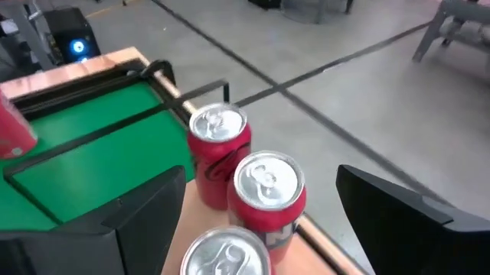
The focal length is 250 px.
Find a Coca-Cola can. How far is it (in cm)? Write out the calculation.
Location: (228, 251)
Edge pixels: (187, 250), (266, 250)
Span in pixels = 266 - 187 = 79 px
Actual span ≈ 5.0 cm
Distance = focal length · actual span / span in pixels = 250 · 5.0 / 79 = 15.8 cm
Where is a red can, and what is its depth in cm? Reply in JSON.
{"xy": [17, 136], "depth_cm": 39.6}
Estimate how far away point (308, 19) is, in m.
2.954
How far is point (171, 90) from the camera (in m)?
0.537
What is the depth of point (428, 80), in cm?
208.9
